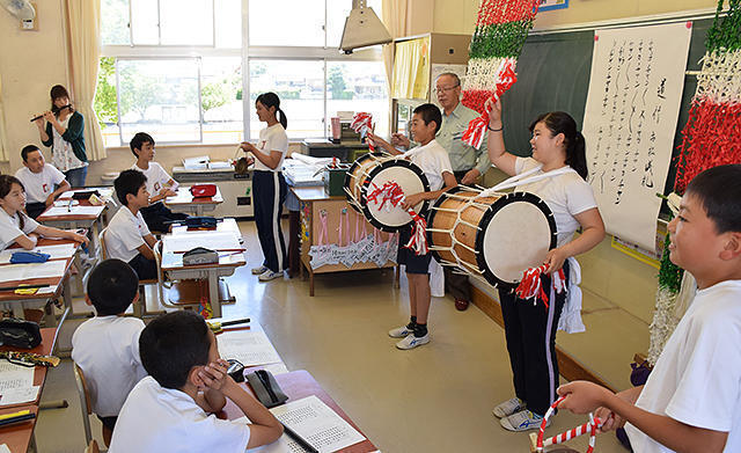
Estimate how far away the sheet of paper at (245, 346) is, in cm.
227.3
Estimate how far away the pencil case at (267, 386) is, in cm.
193.4
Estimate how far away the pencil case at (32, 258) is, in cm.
324.6
